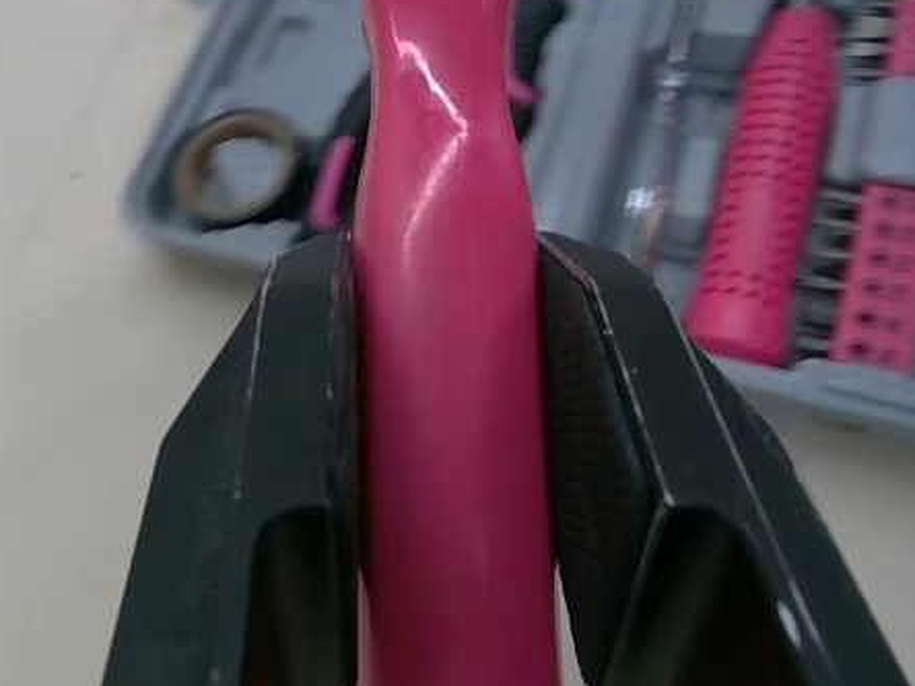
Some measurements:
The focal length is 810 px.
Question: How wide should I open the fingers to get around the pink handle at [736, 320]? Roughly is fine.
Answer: 2cm wide.

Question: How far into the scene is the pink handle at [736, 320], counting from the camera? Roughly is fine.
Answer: About 18cm from the camera.

